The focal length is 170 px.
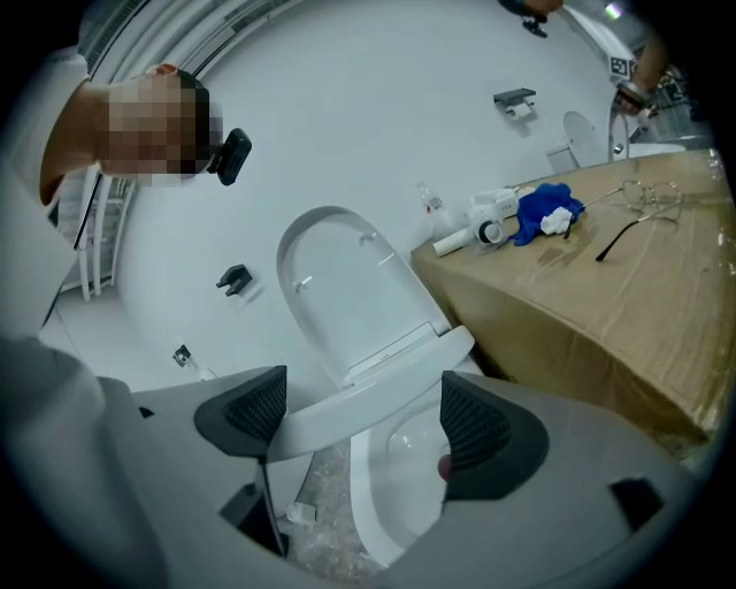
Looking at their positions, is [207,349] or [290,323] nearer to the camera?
[290,323]

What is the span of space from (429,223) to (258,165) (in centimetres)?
85.3

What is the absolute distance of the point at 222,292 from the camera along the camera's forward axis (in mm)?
861

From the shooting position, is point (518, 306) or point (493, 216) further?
point (493, 216)

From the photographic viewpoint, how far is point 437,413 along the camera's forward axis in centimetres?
43.0

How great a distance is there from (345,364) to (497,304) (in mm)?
475

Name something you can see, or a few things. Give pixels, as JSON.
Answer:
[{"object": "bowl", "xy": [403, 489]}, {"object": "seat", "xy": [380, 397]}]

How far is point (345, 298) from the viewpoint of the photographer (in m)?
0.526

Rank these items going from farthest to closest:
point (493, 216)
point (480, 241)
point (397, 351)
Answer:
point (397, 351), point (480, 241), point (493, 216)

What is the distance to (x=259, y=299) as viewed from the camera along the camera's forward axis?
84.9 cm

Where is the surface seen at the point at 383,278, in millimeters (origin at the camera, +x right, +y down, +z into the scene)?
(54, -31, 505)

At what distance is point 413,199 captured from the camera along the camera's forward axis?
2.161ft

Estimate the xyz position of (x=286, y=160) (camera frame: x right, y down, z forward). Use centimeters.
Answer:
(-35.6, -58.9, 64.5)

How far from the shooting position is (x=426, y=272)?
1.761 ft

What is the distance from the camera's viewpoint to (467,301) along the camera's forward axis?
12.06 inches

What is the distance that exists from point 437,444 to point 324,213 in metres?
0.779

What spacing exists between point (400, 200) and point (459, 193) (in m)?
0.260

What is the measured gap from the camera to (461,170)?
23.72 inches
